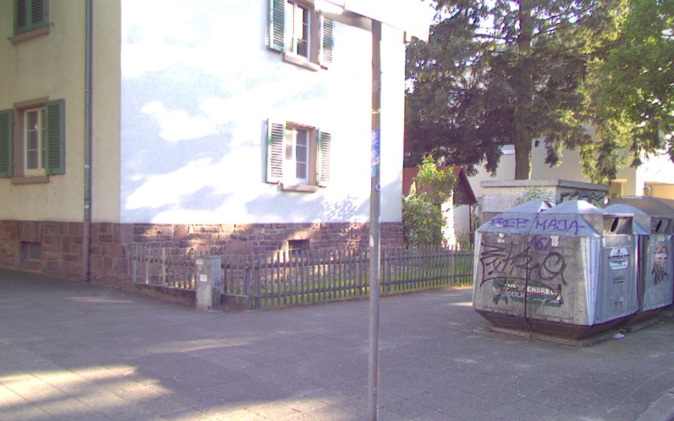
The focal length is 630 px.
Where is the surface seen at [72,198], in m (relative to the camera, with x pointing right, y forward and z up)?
(-4.90, 11.34, 0.22)

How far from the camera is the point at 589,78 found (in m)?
25.3

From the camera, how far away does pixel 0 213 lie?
12796mm

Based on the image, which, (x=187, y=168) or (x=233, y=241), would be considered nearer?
(x=187, y=168)

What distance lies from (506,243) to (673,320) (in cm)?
327

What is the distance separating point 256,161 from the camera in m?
13.3

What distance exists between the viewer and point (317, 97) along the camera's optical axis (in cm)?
1512

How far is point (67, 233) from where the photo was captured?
1130 centimetres

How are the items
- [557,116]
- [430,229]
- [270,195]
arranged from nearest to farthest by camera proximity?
[270,195]
[430,229]
[557,116]

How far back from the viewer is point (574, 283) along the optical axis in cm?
729

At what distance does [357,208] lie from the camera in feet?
54.5

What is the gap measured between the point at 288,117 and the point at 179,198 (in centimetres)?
362

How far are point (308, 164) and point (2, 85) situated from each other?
6845 millimetres

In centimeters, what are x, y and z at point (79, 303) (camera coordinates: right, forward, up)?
(-360, 855, -125)

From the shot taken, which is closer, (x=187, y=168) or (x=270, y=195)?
(x=187, y=168)

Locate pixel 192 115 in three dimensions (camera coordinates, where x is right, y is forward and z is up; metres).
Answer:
(-2.75, 11.81, 1.73)

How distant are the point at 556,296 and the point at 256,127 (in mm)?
7730

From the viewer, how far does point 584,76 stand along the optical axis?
25.7m

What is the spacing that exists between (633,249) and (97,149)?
8.50 m

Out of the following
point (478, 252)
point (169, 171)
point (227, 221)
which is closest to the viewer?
point (478, 252)

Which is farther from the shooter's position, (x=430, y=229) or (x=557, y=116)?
(x=557, y=116)

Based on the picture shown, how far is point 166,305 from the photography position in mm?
8758

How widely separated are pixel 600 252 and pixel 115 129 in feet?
25.3
